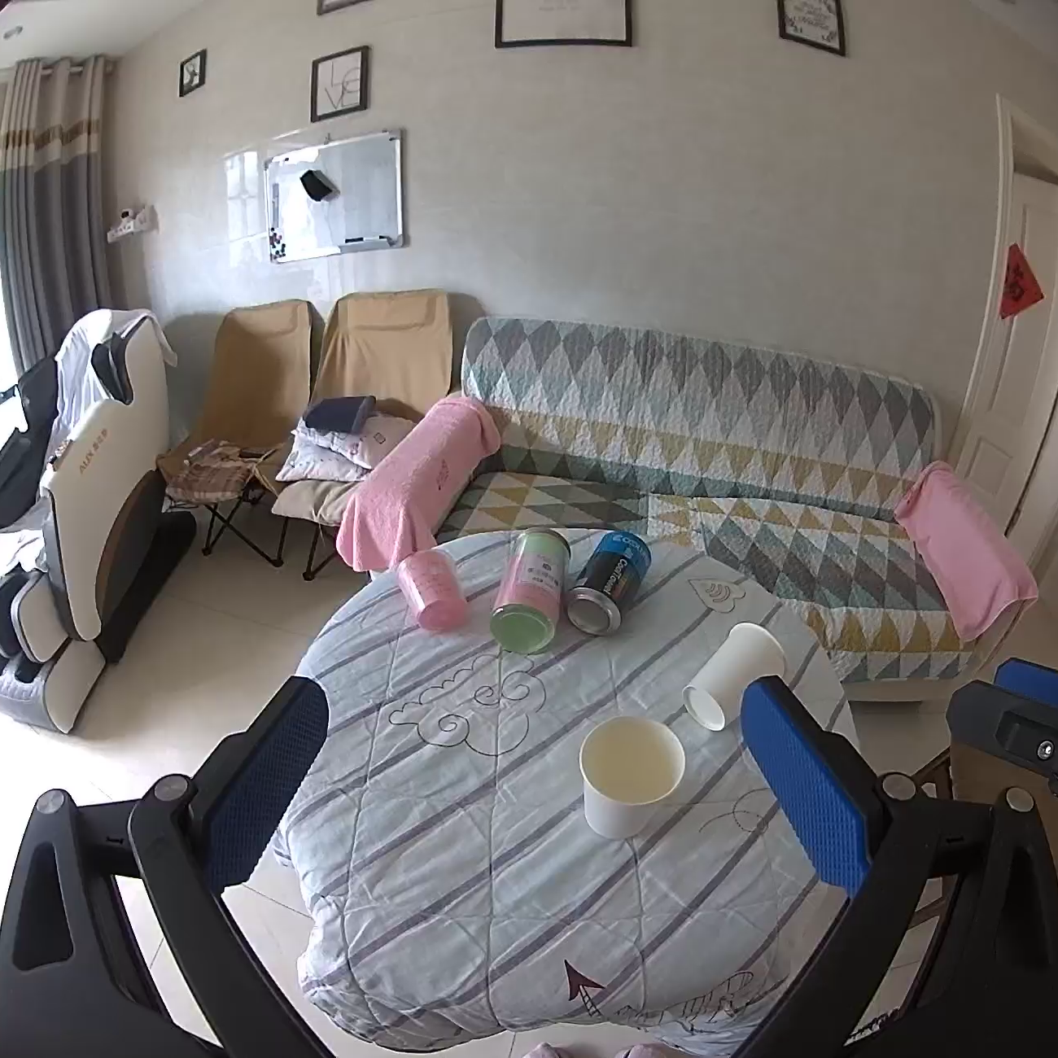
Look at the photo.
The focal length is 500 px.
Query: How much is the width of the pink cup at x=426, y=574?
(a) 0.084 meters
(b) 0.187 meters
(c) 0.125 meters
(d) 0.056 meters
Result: d
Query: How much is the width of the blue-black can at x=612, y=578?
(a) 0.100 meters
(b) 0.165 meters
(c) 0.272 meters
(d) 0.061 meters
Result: d
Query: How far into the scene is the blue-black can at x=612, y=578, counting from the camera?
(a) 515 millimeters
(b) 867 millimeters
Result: a
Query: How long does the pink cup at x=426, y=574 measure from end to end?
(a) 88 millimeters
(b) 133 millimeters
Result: a
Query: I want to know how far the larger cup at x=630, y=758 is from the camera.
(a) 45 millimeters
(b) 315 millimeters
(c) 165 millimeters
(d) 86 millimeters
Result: b
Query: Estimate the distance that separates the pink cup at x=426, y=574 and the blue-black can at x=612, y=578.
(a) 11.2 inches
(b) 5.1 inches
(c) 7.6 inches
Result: c
